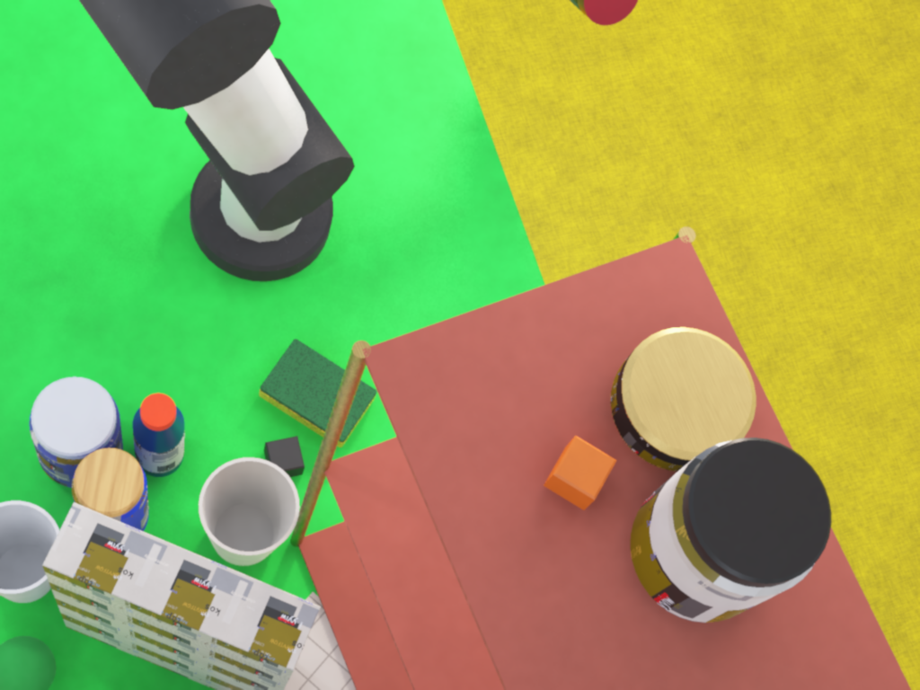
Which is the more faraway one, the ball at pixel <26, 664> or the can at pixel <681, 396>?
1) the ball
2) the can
1)
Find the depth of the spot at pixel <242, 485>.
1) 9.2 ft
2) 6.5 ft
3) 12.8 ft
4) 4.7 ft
4)
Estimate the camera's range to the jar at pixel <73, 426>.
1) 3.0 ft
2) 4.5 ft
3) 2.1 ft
2)
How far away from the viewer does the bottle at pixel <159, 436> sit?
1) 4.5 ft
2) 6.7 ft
1)
